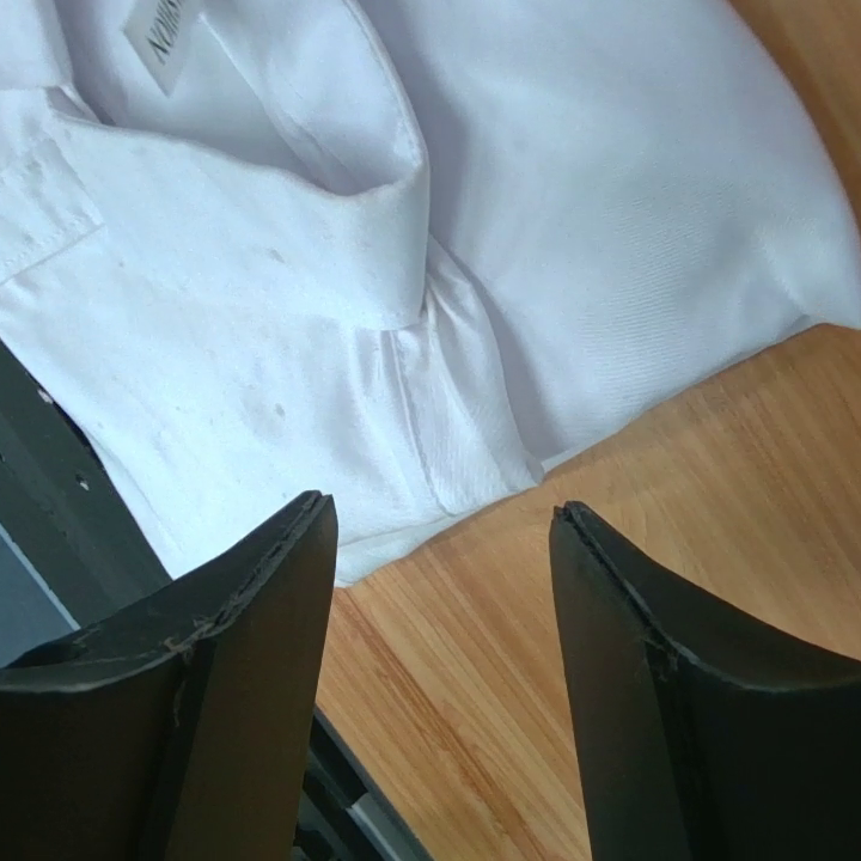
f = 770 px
1. how far do I still have to push forward to be even with the white shirt seen at 352,267
Report lengths in cm.
5.5 cm
2. Figure out whether the white shirt seen at 352,267 lies left or right of the hand.
Left
